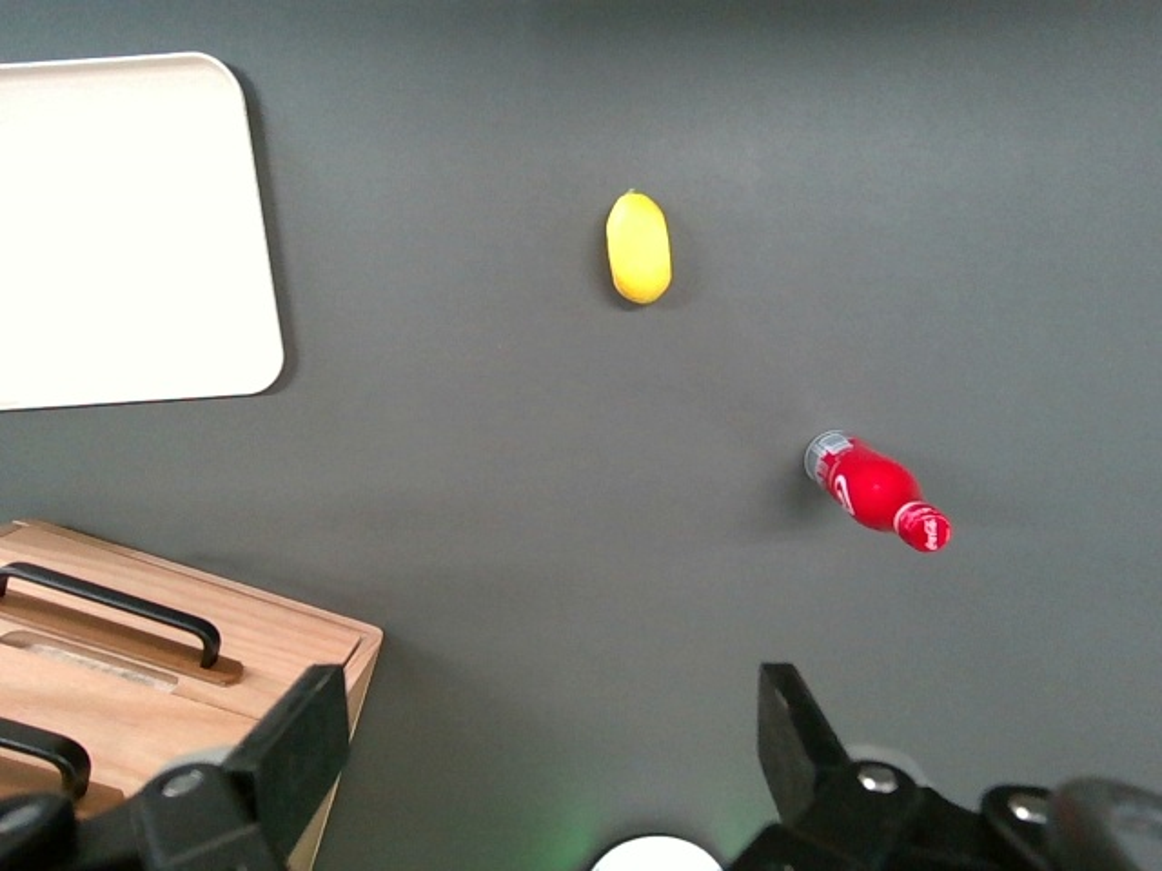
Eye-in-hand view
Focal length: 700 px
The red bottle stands 0.18 m high.
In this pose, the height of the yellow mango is 0.05 m.
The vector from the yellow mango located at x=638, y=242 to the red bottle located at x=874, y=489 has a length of 0.24 m.
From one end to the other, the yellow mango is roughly 0.08 m.
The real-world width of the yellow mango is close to 0.04 m.
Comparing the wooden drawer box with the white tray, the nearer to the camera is the wooden drawer box.
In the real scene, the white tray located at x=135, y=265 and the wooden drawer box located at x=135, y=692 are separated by 0.33 m, point to point.
